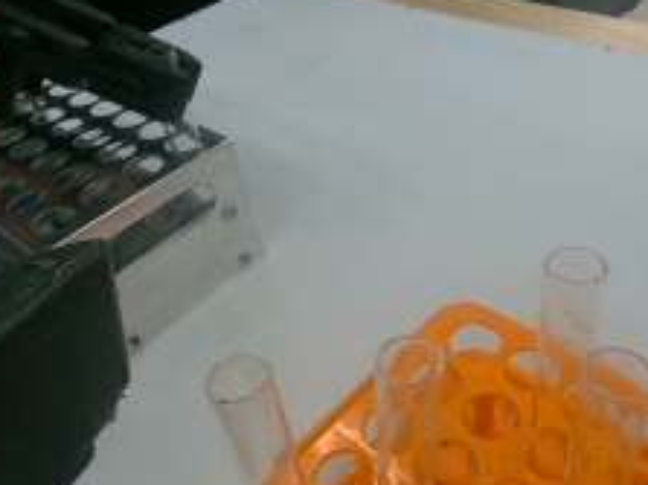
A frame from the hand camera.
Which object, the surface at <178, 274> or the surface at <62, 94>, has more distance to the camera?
surface at <62, 94>
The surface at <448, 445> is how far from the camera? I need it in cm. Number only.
19.0
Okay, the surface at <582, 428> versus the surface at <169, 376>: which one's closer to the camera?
surface at <582, 428>
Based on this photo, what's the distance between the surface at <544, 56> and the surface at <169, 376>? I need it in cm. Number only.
36.4
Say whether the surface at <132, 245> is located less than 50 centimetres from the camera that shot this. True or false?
true
